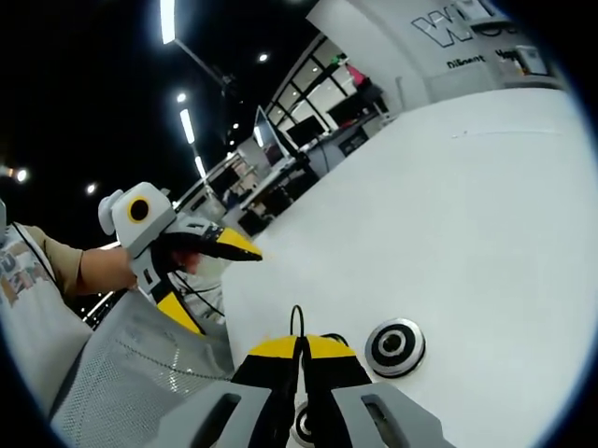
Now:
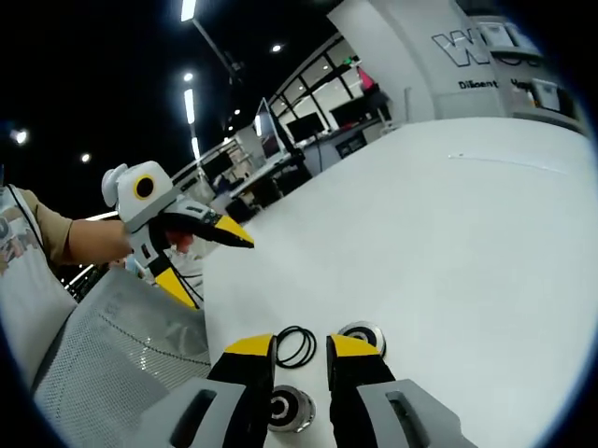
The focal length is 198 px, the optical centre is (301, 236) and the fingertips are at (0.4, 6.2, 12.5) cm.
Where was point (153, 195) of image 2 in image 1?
[150, 217]
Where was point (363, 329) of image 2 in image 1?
[399, 327]
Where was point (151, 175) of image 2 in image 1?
[144, 197]
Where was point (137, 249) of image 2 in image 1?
[140, 275]
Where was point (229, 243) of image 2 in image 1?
[235, 257]
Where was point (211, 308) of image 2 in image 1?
[233, 323]
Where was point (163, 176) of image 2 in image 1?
[157, 196]
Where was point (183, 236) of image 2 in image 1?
[188, 256]
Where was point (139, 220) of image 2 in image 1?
[140, 244]
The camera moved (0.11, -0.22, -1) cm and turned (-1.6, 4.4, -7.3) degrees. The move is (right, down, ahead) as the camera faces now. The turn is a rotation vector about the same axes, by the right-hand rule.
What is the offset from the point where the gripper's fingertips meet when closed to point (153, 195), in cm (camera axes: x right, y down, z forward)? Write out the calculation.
In image 1: (150, 217)
Lens distortion: too large to triangulate
Depth ≈ 17.6 cm
Right of the camera ≈ -16.9 cm
Down from the camera ≈ -4.7 cm
From the fingertips = (right, down, depth) - fingertips = (-16.9, -4.7, 17.6) - (0.4, 6.2, 12.5) = (-17.3, -10.9, 5.1) cm
Between the fingers? no
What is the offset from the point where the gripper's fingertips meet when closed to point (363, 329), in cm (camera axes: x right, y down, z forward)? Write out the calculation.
In image 1: (399, 327)
Lens distortion: too large to triangulate
Depth ≈ 13.3 cm
Right of the camera ≈ 4.7 cm
Down from the camera ≈ 7.1 cm
From the fingertips = (right, down, depth) - fingertips = (4.7, 7.1, 13.3) - (0.4, 6.2, 12.5) = (4.3, 0.9, 0.8) cm
Between the fingers? maybe
